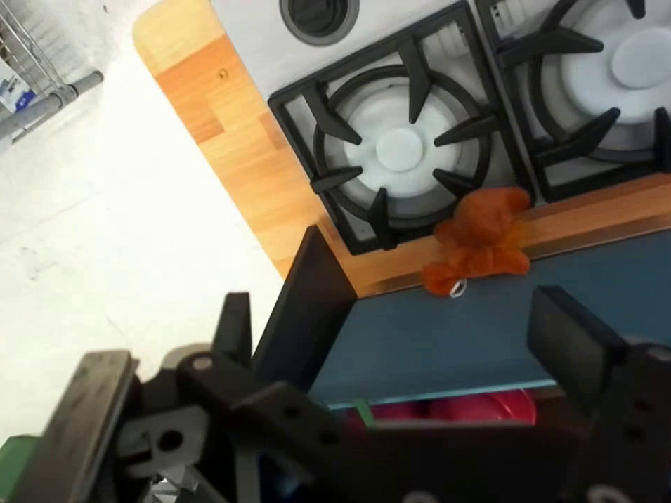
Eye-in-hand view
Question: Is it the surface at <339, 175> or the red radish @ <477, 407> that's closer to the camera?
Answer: the red radish @ <477, 407>

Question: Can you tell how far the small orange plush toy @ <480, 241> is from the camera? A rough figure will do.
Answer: 32 centimeters

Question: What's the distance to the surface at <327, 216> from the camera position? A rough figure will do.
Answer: 41 centimeters

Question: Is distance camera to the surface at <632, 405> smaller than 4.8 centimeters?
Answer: no

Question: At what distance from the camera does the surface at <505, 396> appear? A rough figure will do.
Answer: 28 centimeters

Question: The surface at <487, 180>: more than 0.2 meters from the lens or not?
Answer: yes

